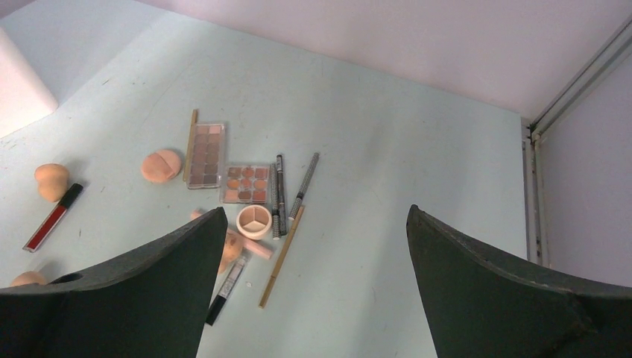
<question>Which side of the makeup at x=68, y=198 would you tap to send it away from the middle of the picture, left or right?</question>
<answer>Right.</answer>
<question>To get the makeup more centred, should the arm rotate the camera a bit right?</question>
<answer>No.</answer>
